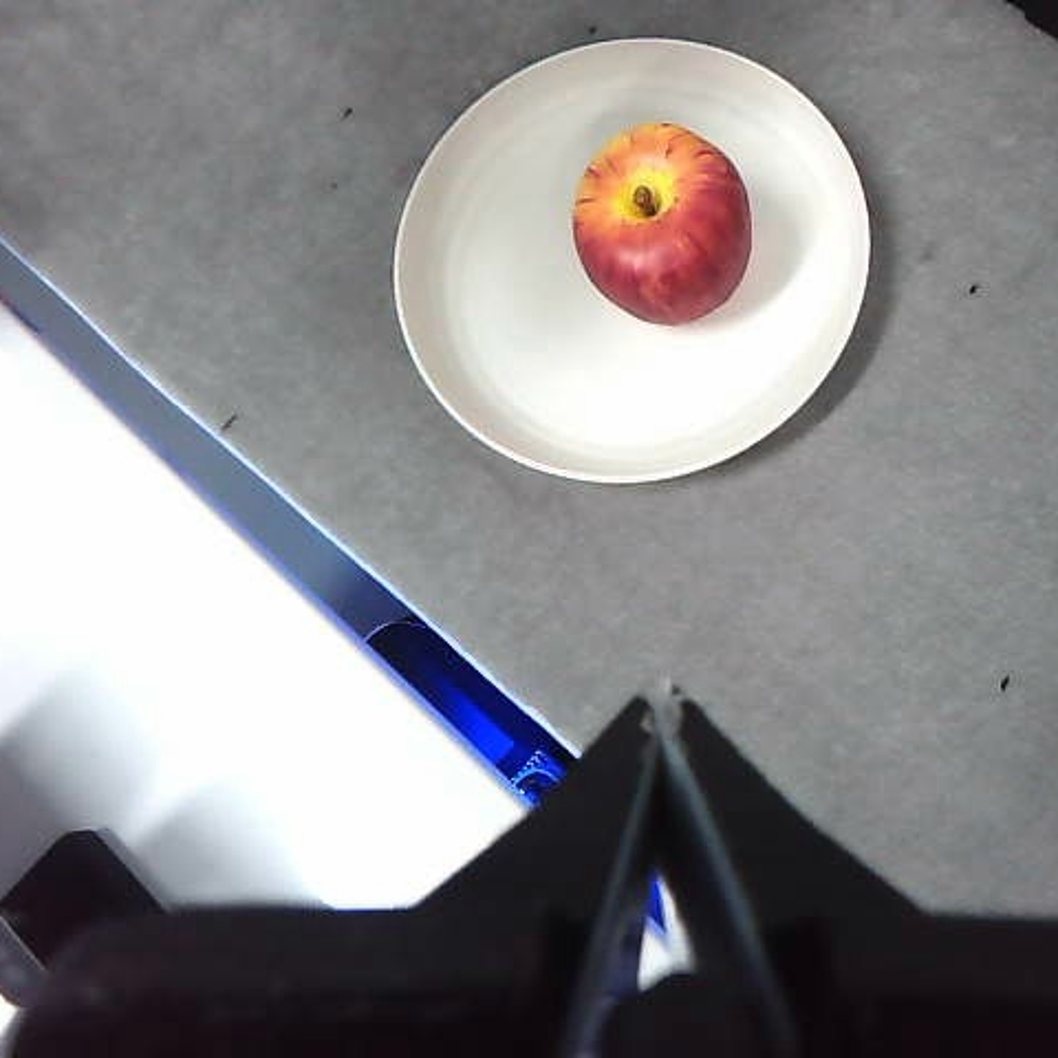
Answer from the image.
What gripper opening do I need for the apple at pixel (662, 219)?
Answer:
6.8 cm
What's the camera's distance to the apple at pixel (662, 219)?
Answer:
37.4 cm
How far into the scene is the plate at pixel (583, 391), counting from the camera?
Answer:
42.5 cm
